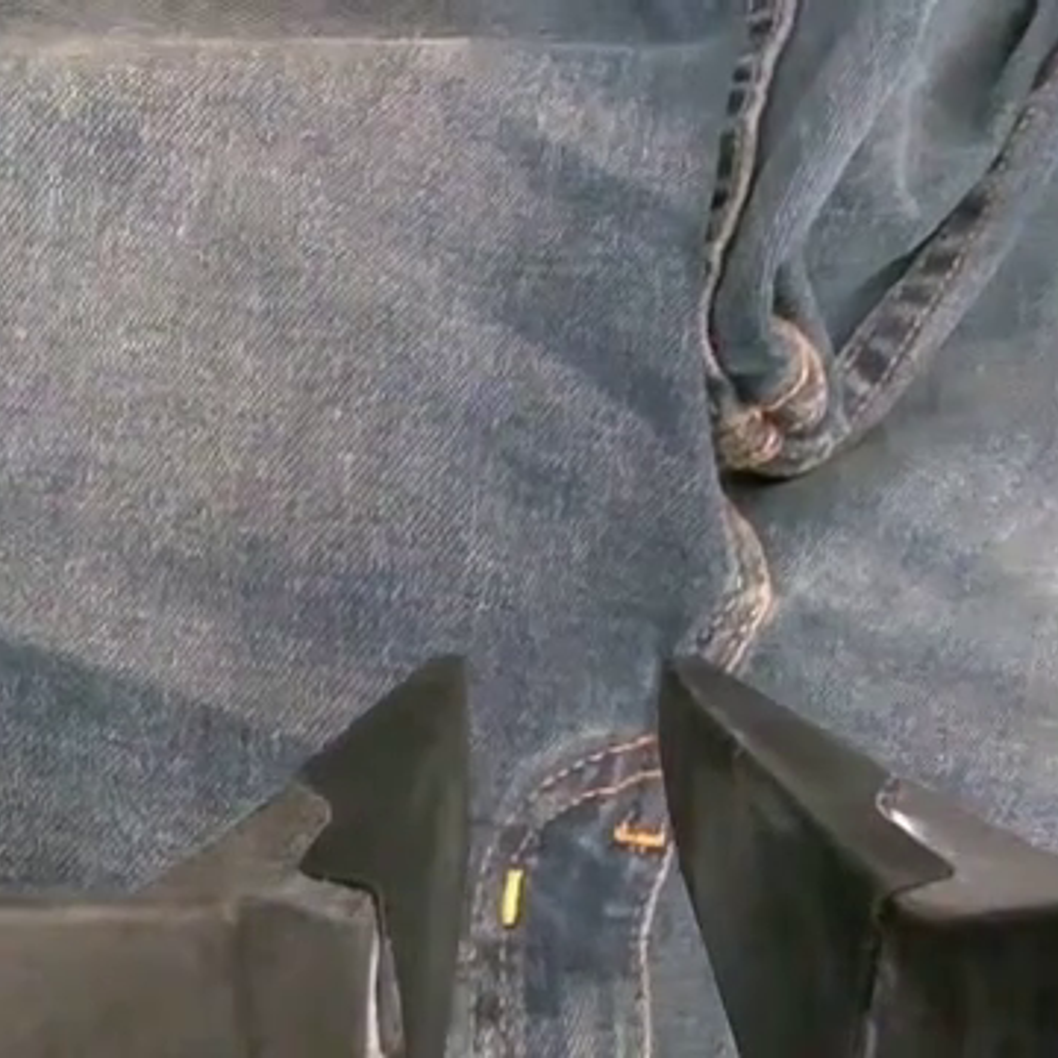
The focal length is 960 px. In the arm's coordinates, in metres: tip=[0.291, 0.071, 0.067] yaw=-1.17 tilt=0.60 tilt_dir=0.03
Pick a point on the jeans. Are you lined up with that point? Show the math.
Jeans: pixel (177, 357)
Where the gripper would land if it went straight down: (483, 712)
Error right in the image ~ -0.048 m
Error up in the image ~ 0.052 m
Image right, in the arm's axes = (cos(yaw), sin(yaw)) = (cos(-1.17), sin(-1.17)) = (0.390, -0.921)
Image up, in the arm's axes = (-sin(yaw), cos(yaw)) = (0.921, 0.390)
Move = error right * image right + error up * image up = -0.048 * (0.390, -0.921) + 0.052 * (0.921, 0.390) = (0.029, 0.064) m
Goal = tip + move = (0.291, 0.071) + (0.029, 0.064) = (0.320, 0.135) m
Length of the move = sqrt(0.029**2 + 0.064**2) = 0.070 m
Lined up (within 0.02 m)? 0.070 >= 0.02, so no
